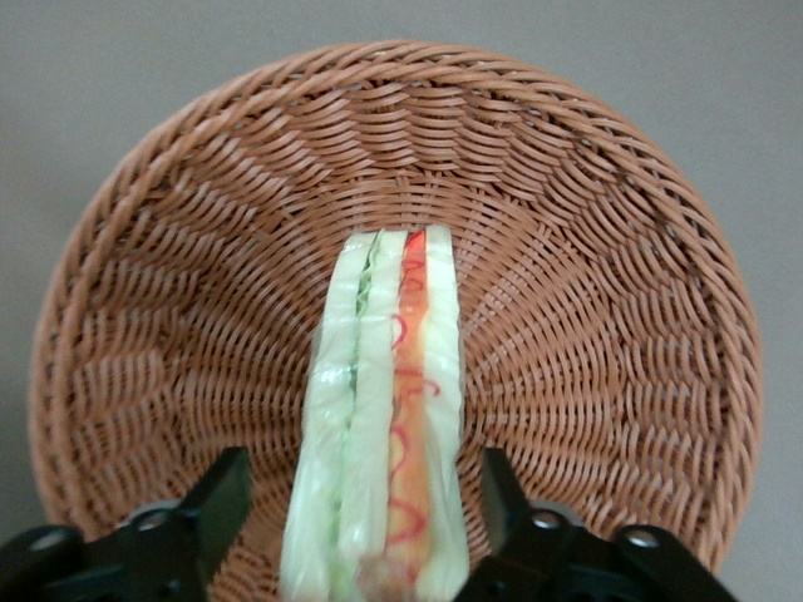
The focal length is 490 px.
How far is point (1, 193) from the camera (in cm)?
23.9
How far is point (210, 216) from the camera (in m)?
0.212
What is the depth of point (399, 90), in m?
0.189
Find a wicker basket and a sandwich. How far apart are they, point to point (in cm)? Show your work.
Wicker basket: pixel (164, 315), depth ≈ 22.6 cm
Sandwich: pixel (383, 414), depth ≈ 14.9 cm
Difference across the image ≈ 10.9 cm
Depth difference = 22.6 - 14.9 = 7.7 cm
Distance = √(difference across the image² + depth difference²) = √(10.9² + 7.7²) = 13.3 cm
